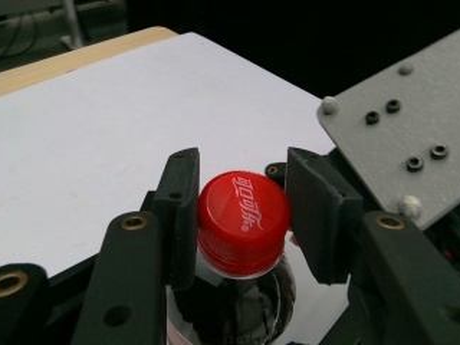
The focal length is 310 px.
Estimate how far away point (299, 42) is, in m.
0.910
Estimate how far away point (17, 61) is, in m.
1.507
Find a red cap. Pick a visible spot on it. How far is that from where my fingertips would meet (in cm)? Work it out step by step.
Where the fingertips would meet: at (249, 190), depth: about 11.2 cm
Red cap: at (243, 220), depth: about 10.4 cm
Ahead = object depth - fingertip depth = 10.4 - 11.2 = -0.8 cm
Right of the fingertips: about -0.3 cm
Down from the fingertips: about 1.0 cm
Straight-line distance = sqrt(ahead^2 + right^2 + down^2) = sqrt((-0.8)^2 + (-0.3)^2 + 1.0^2) = 1.3 cm
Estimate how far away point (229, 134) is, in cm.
43.0
